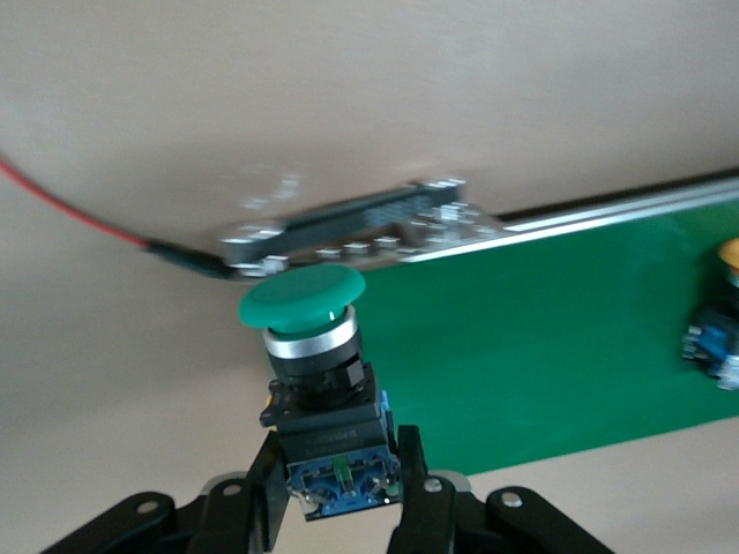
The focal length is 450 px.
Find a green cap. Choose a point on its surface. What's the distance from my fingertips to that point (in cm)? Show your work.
Where the fingertips would meet: pixel (345, 451), depth ≈ 16.4 cm
Green cap: pixel (304, 299), depth ≈ 13.3 cm
Ahead = object depth − fingertip depth = 13.3 − 16.4 = -3.1 cm
Right of the fingertips ≈ -1.0 cm
Down from the fingertips ≈ -5.7 cm
Straight-line distance = √(ahead² + right² + down²) = √((-3.1)² + (-1.0)² + (-5.7)²) = 6.6 cm
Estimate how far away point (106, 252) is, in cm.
26.7
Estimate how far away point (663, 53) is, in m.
0.257
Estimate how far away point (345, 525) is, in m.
0.383
